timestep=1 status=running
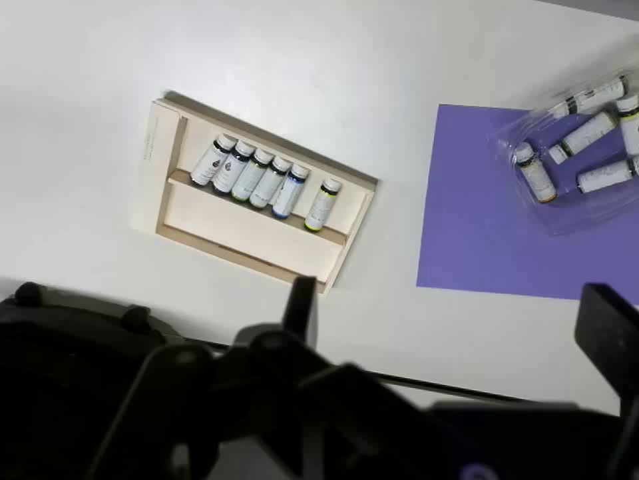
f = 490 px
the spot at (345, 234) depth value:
0.671 meters
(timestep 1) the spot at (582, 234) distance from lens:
0.631 meters
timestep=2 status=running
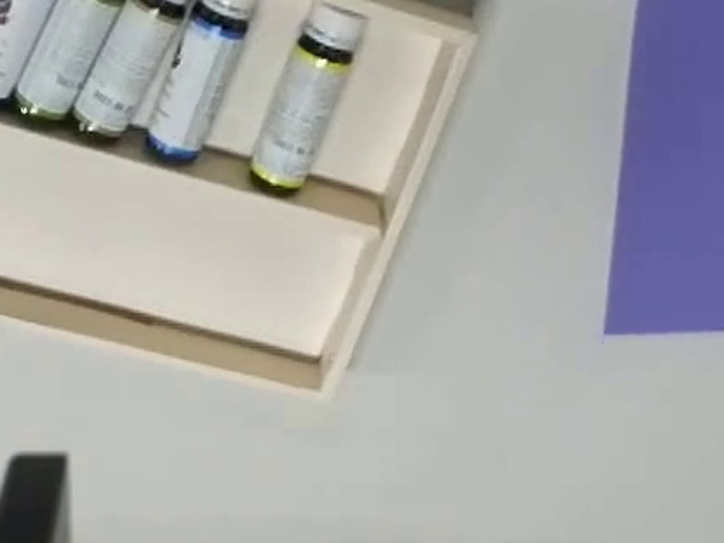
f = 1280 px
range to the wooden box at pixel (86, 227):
0.561 meters
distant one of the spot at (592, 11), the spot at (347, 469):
The spot at (347, 469)
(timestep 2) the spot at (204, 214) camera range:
0.564 meters
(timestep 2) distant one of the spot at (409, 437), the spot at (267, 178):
The spot at (409, 437)
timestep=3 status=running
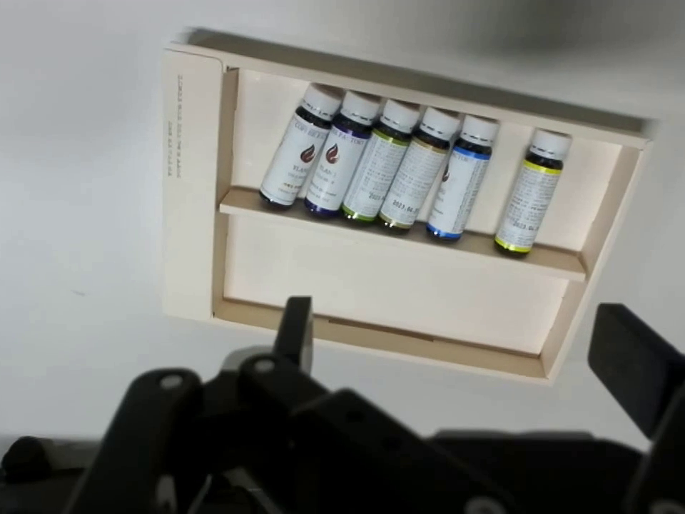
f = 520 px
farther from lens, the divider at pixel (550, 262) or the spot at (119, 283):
The spot at (119, 283)
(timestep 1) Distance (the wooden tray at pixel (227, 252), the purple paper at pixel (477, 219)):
0.349 meters
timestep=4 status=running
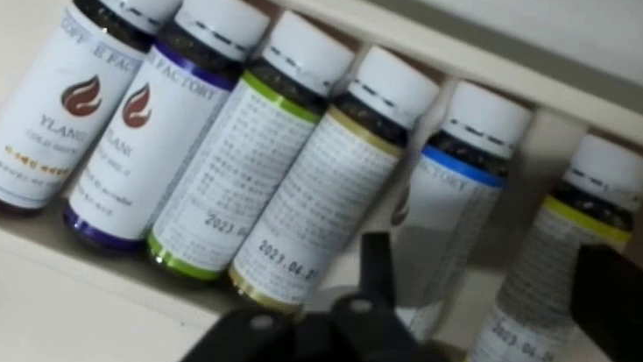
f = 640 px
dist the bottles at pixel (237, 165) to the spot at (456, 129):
0.058 meters
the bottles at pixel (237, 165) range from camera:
0.170 meters
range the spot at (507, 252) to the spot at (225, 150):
0.086 meters
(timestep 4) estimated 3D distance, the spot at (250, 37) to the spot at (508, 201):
0.084 meters
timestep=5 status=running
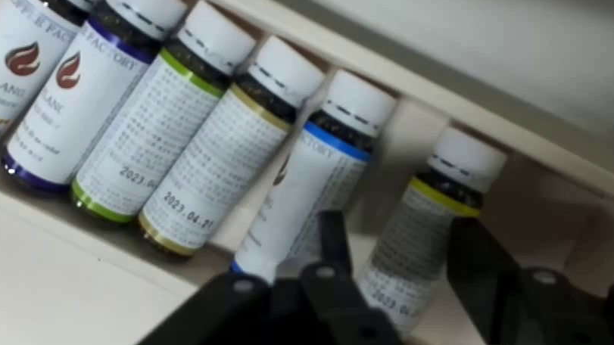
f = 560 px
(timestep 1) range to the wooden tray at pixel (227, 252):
0.702 meters
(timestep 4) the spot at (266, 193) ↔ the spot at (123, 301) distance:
0.064 meters
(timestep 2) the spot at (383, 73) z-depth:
0.544 meters
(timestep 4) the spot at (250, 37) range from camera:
0.169 meters
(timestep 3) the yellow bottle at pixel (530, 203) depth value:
0.322 meters
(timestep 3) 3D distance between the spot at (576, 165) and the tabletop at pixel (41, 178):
0.356 meters
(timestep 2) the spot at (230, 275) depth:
0.580 meters
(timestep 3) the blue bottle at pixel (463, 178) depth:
0.320 meters
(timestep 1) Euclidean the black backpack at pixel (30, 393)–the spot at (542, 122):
0.727 meters
